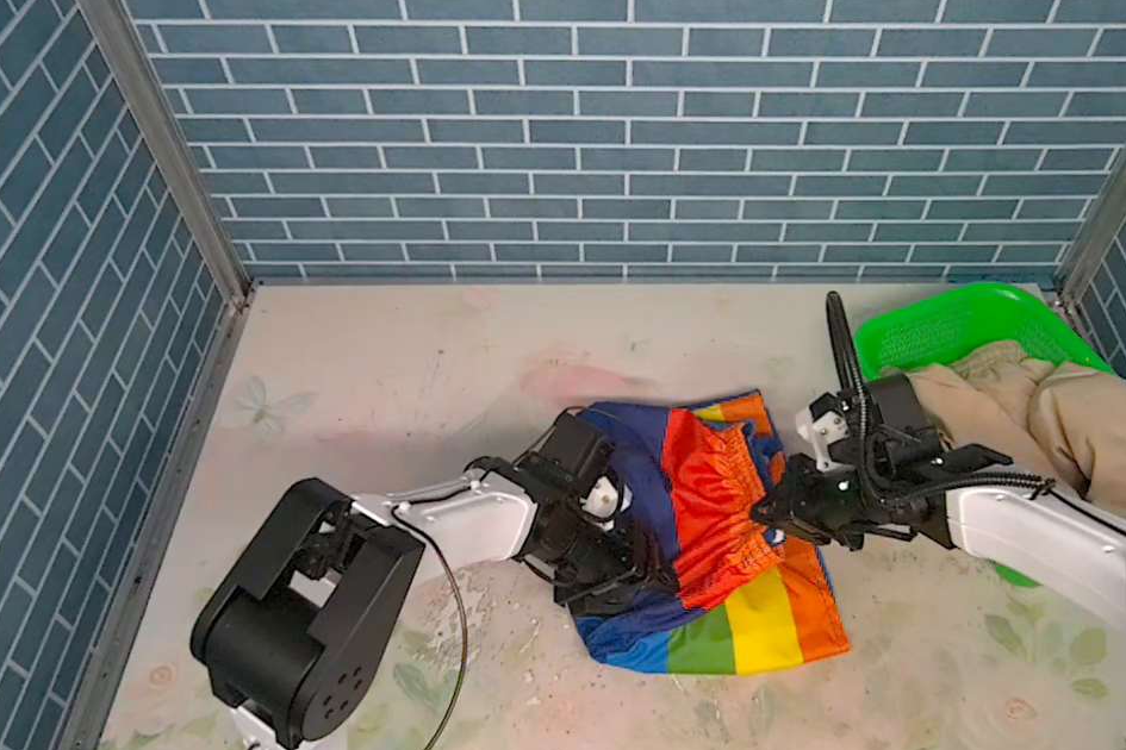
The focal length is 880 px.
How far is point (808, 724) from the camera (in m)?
0.856
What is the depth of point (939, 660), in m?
0.898
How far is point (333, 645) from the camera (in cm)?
48.9
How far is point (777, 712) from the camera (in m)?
0.864
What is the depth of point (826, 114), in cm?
105.8
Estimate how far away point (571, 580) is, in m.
0.827
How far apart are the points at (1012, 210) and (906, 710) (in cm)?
69.2
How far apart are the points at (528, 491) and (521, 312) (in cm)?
55.8
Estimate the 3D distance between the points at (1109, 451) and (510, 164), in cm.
77.0
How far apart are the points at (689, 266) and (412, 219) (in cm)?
39.3
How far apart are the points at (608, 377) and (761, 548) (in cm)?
35.6
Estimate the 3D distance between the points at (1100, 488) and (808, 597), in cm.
32.3
